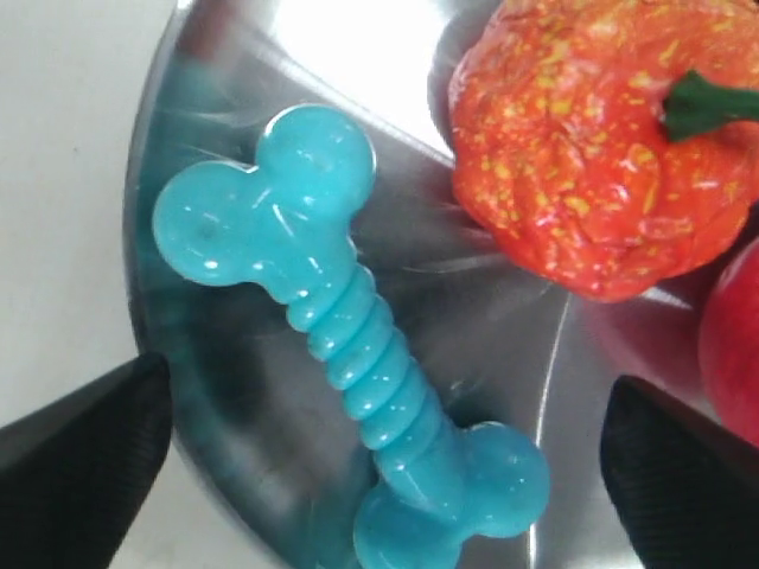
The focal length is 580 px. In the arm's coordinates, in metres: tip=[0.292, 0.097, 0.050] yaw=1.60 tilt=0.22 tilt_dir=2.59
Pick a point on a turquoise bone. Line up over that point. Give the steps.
Turquoise bone: at (357, 338)
Spot straight below the gripper: (366, 366)
Gap right in the image ≈ -0.002 m
Gap up in the image ≈ 0.007 m
Image right, in the arm's axes = (cos(yaw), sin(yaw)) = (cos(1.60), sin(1.60)) = (-0.029, 1.000)
Image up, in the arm's axes = (-sin(yaw), cos(yaw)) = (-1.000, -0.029)
Move = gap right · image right + gap up · image up = -0.002 · (-0.029, 1.000) + 0.007 · (-1.000, -0.029) = (-0.007, -0.002) m
Target = tip + move = (0.292, 0.097) + (-0.007, -0.002) = (0.285, 0.095) m
Distance to move = √((-0.007)² + (-0.002)²) = 0.007 m
Lined up to begin with (within 0.02 m)? 0.007 < 0.02, so yes
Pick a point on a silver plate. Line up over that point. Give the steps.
Silver plate: at (510, 344)
Spot straight below the gripper: (366, 366)
Gap right in the image ≈ 0.048 m
Gap up in the image ≈ -0.002 m
Image right, in the arm's axes = (cos(yaw), sin(yaw)) = (cos(1.60), sin(1.60)) = (-0.029, 1.000)
Image up, in the arm's axes = (-sin(yaw), cos(yaw)) = (-1.000, -0.029)
Move = gap right · image right + gap up · image up = 0.048 · (-0.029, 1.000) + (-0.002) · (-1.000, -0.029) = (0.001, 0.048) m
Target = tip + move = (0.292, 0.097) + (0.001, 0.048) = (0.293, 0.145) m
Distance to move = √(0.001² + 0.048²) = 0.048 m
Lined up to begin with (within 0.02 m)? 0.048 ≥ 0.02, so no
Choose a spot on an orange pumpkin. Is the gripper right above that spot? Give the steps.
Orange pumpkin: at (593, 155)
Spot straight below the gripper: (366, 366)
Gap right in the image ≈ 0.045 m
Gap up in the image ≈ 0.056 m
Image right, in the arm's axes = (cos(yaw), sin(yaw)) = (cos(1.60), sin(1.60)) = (-0.029, 1.000)
Image up, in the arm's axes = (-sin(yaw), cos(yaw)) = (-1.000, -0.029)
Move = gap right · image right + gap up · image up = 0.045 · (-0.029, 1.000) + 0.056 · (-1.000, -0.029) = (-0.057, 0.043) m
Target = tip + move = (0.292, 0.097) + (-0.057, 0.043) = (0.235, 0.140) m
Distance to move = √((-0.057)² + 0.043²) = 0.071 m
Lined up (within 0.02 m)? 0.071 ≥ 0.02, so no
